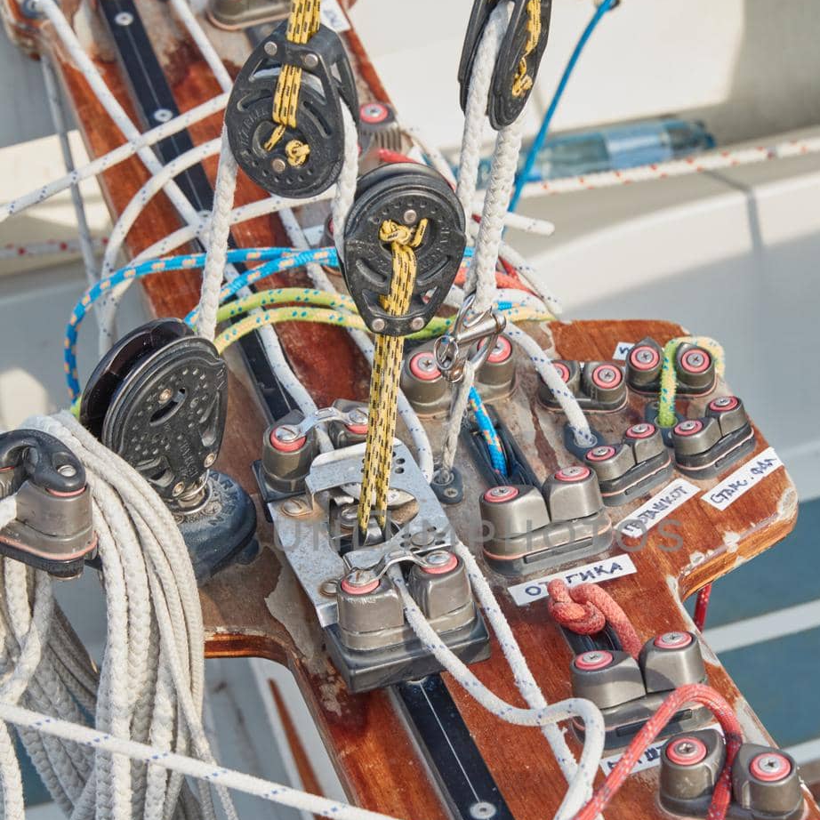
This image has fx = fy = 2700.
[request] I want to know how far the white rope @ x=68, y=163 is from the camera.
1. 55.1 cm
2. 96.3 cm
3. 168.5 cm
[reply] 3
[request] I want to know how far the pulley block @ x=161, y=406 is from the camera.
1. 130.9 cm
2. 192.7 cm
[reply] 1
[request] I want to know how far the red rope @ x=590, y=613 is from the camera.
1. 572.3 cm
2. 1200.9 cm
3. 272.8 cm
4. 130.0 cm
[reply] 4
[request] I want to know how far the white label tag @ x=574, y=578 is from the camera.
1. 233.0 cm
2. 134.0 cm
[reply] 2
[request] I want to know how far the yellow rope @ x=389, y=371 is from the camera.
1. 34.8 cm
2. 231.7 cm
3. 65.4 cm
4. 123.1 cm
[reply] 4
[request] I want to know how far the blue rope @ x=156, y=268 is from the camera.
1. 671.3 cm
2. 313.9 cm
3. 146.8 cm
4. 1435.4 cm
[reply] 3
